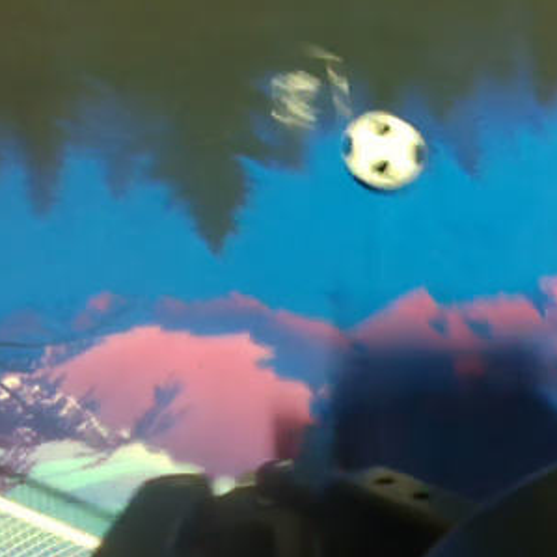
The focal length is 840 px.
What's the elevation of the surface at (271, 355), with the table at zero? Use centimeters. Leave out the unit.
0.0
